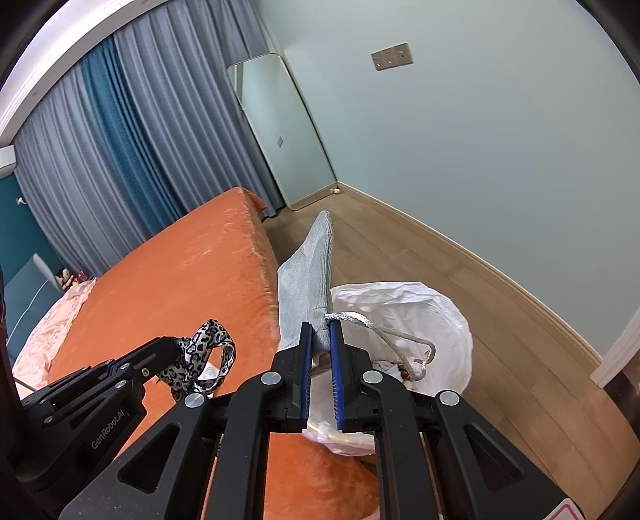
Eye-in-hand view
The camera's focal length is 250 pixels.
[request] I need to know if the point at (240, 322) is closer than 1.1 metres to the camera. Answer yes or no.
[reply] Yes
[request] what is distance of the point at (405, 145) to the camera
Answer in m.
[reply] 0.995 metres from the camera.
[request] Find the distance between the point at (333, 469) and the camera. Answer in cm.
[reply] The point at (333, 469) sits about 23.3 centimetres away.
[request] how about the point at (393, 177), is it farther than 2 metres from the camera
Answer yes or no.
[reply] No
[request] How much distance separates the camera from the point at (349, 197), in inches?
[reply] Close to 74.7 inches.
